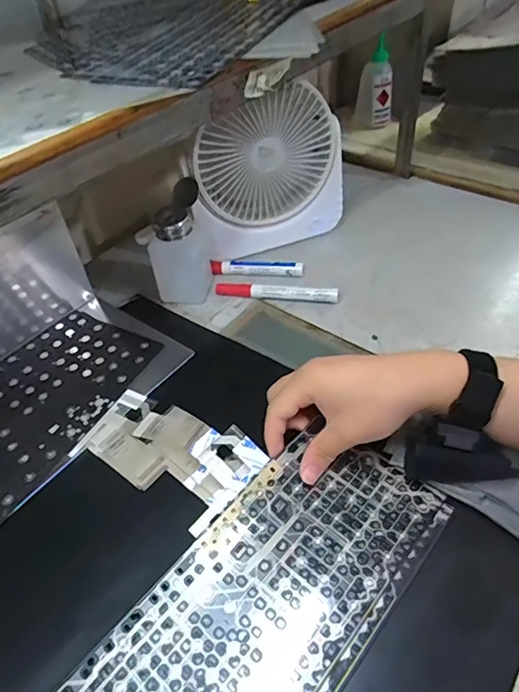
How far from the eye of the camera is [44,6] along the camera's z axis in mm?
516

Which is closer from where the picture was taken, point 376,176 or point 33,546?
point 33,546

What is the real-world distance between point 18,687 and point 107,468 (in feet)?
0.511

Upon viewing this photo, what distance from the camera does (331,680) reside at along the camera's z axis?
29.3 centimetres

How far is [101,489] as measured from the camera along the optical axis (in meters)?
0.402

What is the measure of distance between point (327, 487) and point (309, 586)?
3.00 inches

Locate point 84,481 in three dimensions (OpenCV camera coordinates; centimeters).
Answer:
(-14.7, 11.4, 40.7)

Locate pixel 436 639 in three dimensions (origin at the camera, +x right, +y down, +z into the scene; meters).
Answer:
(0.112, 0.185, 0.305)

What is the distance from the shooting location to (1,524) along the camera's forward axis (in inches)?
15.26

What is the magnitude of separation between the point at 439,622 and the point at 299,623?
90 millimetres

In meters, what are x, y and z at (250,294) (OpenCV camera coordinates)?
(-0.010, -0.060, 0.559)

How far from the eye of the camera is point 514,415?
0.350m

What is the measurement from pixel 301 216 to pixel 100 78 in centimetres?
31.0

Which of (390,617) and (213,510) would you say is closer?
(390,617)

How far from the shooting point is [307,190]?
0.582m

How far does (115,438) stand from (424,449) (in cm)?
26.1

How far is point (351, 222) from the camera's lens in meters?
0.635

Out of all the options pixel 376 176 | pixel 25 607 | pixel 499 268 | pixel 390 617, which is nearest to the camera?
pixel 390 617

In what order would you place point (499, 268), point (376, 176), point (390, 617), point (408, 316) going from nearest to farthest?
point (390, 617) < point (408, 316) < point (499, 268) < point (376, 176)

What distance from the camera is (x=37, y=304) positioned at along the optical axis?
54.4cm

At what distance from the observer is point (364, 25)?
470 mm

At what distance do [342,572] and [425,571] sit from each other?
0.057 metres

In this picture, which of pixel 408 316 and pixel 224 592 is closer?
pixel 224 592
